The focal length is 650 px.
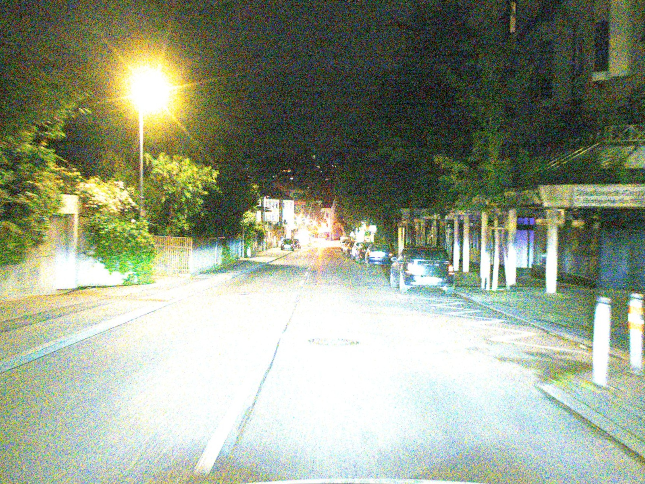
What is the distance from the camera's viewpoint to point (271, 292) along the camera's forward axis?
19797 mm

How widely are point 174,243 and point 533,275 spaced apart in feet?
49.0

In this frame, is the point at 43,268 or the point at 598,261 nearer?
the point at 43,268

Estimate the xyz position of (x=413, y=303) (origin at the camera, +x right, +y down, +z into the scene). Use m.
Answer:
(2.38, 1.52, 16.88)

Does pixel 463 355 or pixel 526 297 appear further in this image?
pixel 526 297

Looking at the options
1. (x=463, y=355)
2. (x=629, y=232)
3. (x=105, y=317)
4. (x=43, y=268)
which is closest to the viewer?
(x=463, y=355)

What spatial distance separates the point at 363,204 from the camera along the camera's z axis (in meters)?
60.6

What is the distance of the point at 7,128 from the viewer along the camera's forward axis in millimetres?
15291

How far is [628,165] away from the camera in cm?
1738

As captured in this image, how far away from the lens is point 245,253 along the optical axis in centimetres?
5066

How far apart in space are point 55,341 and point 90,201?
507 inches

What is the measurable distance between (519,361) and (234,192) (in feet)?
97.8

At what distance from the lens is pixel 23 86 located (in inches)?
550

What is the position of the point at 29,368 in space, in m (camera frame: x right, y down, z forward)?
(-3.59, 1.48, 8.07)

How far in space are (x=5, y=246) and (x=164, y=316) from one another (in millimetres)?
3809

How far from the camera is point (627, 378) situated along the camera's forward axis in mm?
7222

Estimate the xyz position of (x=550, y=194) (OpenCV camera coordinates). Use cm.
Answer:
(649, -130, 1838)

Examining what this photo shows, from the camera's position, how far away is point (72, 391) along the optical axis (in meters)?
6.82

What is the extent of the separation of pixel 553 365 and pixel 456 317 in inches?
214

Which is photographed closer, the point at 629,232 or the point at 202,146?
the point at 629,232

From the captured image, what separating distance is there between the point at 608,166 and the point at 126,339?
44.3ft

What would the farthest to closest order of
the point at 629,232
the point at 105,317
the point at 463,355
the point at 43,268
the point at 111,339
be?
the point at 629,232, the point at 43,268, the point at 105,317, the point at 111,339, the point at 463,355

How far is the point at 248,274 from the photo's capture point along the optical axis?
3162cm
